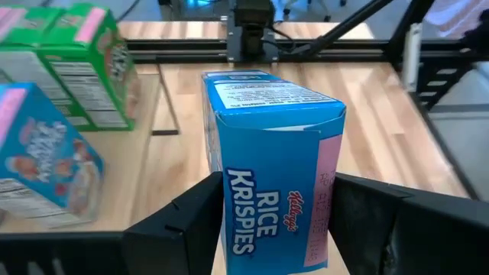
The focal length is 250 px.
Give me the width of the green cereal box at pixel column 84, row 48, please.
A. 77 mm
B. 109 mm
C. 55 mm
A

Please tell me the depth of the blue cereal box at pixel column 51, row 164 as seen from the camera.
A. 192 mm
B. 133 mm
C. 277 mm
A

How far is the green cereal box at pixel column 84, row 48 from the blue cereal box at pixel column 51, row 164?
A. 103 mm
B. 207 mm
A

